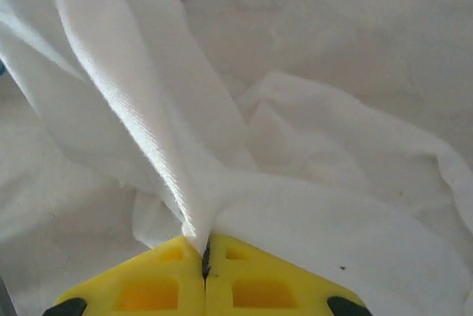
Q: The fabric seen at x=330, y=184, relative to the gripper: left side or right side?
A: Right, judging by the image.
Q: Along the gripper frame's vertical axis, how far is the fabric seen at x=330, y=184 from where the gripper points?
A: Go 13.9 centimetres down.
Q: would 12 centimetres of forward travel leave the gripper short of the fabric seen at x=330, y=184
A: Yes.
